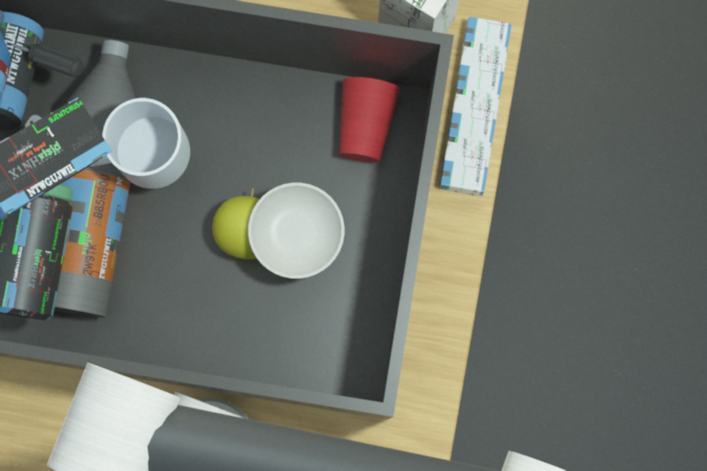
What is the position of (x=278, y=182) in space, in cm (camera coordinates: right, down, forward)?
(-8.7, -6.2, 188.1)

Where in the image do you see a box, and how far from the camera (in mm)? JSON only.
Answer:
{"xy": [475, 107], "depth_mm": 1859}

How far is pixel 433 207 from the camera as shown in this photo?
6.170 ft

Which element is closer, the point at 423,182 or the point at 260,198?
the point at 423,182

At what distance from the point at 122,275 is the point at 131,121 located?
7.40 inches

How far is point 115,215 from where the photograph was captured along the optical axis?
5.935 feet

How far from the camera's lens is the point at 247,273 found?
1.87m

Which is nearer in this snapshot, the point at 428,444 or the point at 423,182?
the point at 423,182

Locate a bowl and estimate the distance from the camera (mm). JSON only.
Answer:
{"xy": [296, 230], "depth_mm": 1807}

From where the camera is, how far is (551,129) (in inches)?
111.32

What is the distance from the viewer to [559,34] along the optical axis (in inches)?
112.17

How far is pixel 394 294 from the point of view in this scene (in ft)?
6.12

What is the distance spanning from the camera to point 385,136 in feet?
6.06

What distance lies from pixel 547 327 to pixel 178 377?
1257mm

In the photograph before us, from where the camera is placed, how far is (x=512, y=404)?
2767mm

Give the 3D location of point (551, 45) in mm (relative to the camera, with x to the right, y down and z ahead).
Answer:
(348, -334, 2846)

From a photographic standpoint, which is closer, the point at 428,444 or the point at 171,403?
the point at 171,403

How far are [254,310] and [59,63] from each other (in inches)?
14.08

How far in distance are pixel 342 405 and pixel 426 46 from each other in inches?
15.22
